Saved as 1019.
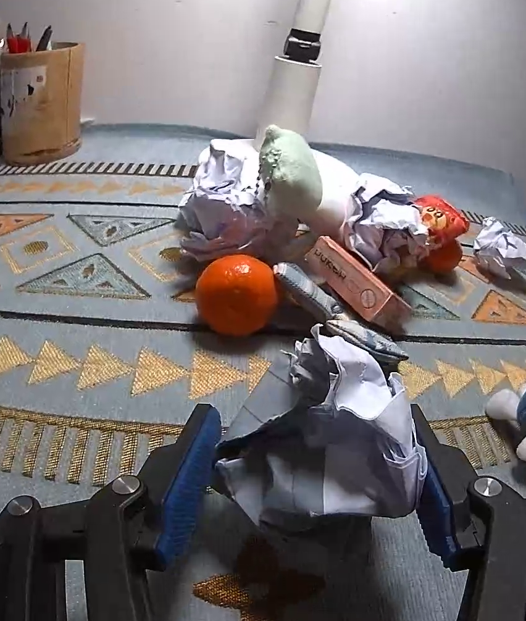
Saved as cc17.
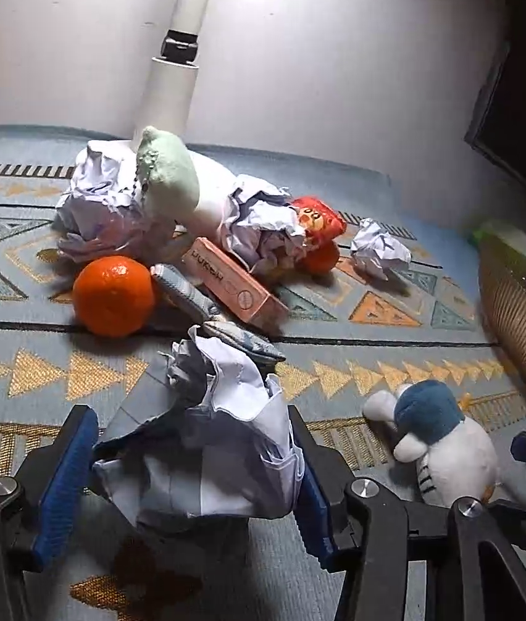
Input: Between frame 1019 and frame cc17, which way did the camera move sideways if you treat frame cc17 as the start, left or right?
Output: left
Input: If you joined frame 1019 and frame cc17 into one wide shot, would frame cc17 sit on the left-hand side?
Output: no
